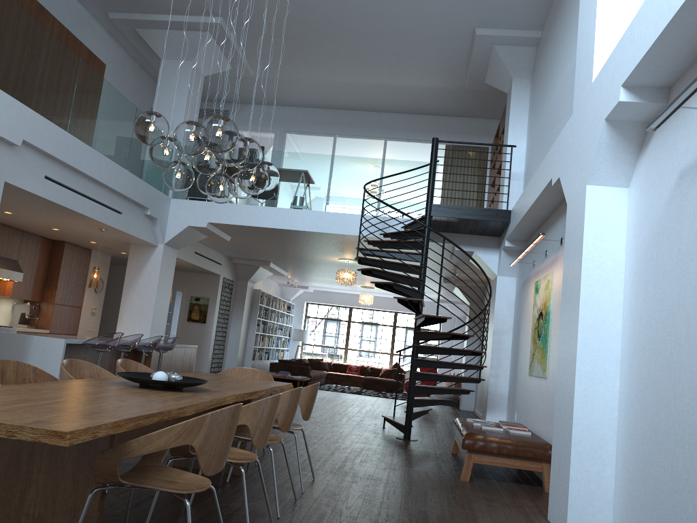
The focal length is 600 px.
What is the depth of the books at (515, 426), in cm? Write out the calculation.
Edges: (500, 424), (527, 427)
Physical size: about 31.0 cm
Apparent size = sqrt((527 - 500)^2 + (427 - 424)^2) = 27 px
Distance from the camera = focal length * physical size / apparent size = 600 * 31.0 / 27 = 688.9 cm
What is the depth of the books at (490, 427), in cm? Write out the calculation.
Edges: (480, 426), (503, 429)
Physical size: about 24.6 cm
Apparent size = sqrt((503 - 480)^2 + (429 - 426)^2) = 23 px
Distance from the camera = focal length * physical size / apparent size = 600 * 24.6 / 23 = 641.7 cm
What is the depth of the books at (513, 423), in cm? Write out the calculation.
Edges: (500, 424), (525, 425)
Physical size: about 29.7 cm
Apparent size = sqrt((525 - 500)^2 + (425 - 424)^2) = 25 px
Distance from the camera = focal length * physical size / apparent size = 600 * 29.7 / 25 = 712.8 cm
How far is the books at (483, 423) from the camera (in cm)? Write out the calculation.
Edges: (473, 423), (497, 423)
Physical size: about 28.1 cm
Apparent size = 497 - 473 = 24 px
Distance from the camera = focal length * physical size / apparent size = 600 * 28.1 / 24 = 702.5 cm
